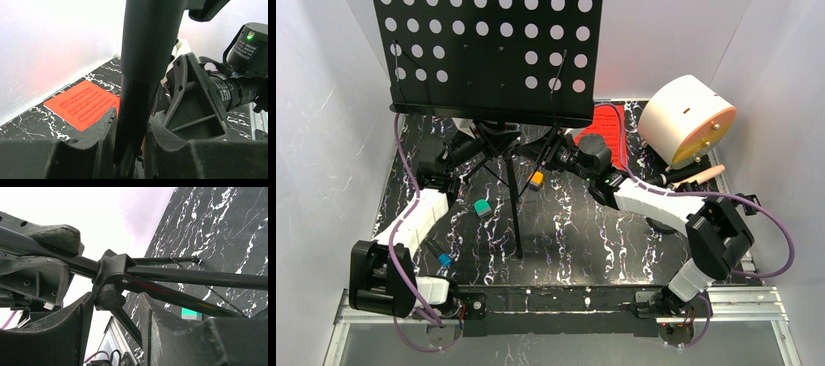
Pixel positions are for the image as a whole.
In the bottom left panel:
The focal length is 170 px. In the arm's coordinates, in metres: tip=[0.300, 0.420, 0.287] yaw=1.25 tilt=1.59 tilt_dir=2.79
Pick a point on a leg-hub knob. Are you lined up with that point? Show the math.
Leg-hub knob: at (108, 295)
Where the gripper would land if lowered straight down: (115, 295)
Error right in the picture ≈ 0.007 m, ignoring height (the point only appears left of the landing spot because of the viewpoint)
Error up in the picture ≈ -0.007 m
Picture right, in the arm's axes = (cos(yaw), sin(yaw)) = (cos(1.25), sin(1.25)) = (0.315, 0.949)
Picture up, in the arm's axes = (-sin(yaw), cos(yaw)) = (-0.949, 0.315)
Move = error right · picture right + error up · picture up = 0.007 · (0.315, 0.949) + (-0.007) · (-0.949, 0.315) = (0.009, 0.004) m
Goal = tip + move = (0.300, 0.420) + (0.009, 0.004) = (0.309, 0.424) m
Length of the move = √(0.009² + 0.004²) = 0.010 m
Lined up (within 0.02 m)? 0.010 < 0.02, so yes
